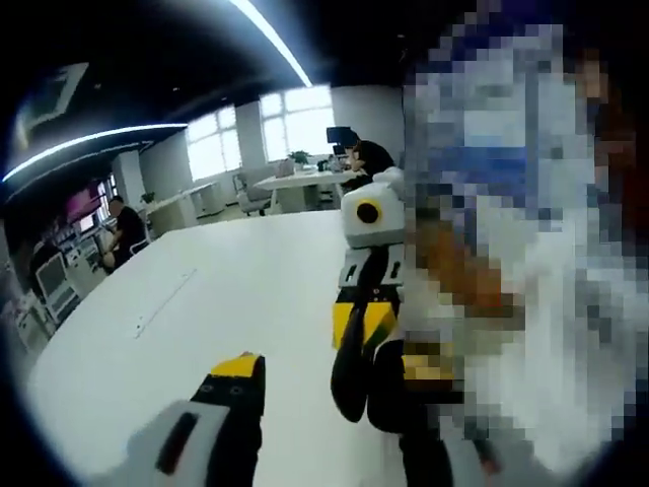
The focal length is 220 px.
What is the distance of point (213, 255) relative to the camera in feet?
2.049

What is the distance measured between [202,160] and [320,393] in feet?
18.045

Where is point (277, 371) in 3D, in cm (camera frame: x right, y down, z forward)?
(-7.2, 15.7, 26.0)

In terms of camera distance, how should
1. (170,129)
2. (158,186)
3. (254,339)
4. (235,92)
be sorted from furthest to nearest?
(158,186) → (170,129) → (235,92) → (254,339)

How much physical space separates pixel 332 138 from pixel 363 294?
418.7 cm

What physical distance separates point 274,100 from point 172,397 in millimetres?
4959

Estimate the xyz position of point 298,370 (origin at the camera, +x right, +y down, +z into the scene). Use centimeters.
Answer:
(-4.2, 15.4, 26.1)

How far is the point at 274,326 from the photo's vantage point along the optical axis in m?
0.342

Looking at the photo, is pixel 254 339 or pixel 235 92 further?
pixel 235 92

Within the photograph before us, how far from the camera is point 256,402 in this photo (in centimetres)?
6.8

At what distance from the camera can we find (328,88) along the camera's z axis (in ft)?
11.264

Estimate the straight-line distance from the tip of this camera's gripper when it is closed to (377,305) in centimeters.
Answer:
6.4

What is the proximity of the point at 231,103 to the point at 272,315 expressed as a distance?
5.124 meters

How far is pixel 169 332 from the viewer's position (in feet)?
1.061

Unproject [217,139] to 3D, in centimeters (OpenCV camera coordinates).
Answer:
(-257.6, -271.1, 387.8)

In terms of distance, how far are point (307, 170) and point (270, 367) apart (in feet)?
8.830

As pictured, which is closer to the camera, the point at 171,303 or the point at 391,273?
the point at 391,273

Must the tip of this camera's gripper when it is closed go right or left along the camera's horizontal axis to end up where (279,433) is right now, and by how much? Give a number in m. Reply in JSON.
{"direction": "left", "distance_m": 0.055}

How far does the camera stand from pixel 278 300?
40.2 centimetres

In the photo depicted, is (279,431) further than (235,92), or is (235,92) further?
(235,92)

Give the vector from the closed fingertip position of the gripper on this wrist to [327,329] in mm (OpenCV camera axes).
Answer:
(-2, 63, 204)

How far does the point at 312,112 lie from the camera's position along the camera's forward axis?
145.59 inches

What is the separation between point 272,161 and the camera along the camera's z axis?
419.4cm

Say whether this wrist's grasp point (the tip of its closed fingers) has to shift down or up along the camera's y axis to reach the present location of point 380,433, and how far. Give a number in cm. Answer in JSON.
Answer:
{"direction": "down", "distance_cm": 14.2}

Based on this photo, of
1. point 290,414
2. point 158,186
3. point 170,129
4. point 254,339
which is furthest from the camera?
point 158,186

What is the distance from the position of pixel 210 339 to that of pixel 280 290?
0.174 m

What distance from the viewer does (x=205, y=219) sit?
388.5 centimetres
